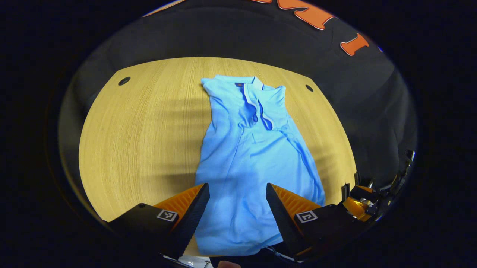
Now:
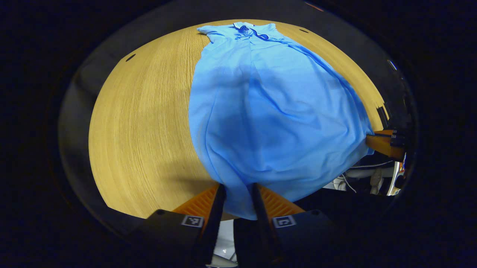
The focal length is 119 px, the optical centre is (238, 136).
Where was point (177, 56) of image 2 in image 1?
[173, 136]
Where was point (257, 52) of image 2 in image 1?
[254, 158]
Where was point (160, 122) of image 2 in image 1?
hidden
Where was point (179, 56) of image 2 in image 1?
[176, 137]
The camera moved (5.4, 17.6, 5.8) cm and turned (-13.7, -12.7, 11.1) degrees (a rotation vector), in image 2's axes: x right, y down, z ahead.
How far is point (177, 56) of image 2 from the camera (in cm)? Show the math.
In image 1: (173, 136)
Lens distortion: too large to triangulate
Depth: about 19.0 cm
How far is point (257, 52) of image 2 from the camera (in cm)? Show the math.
In image 1: (254, 158)
Lens distortion: too large to triangulate
Depth: about 18.4 cm
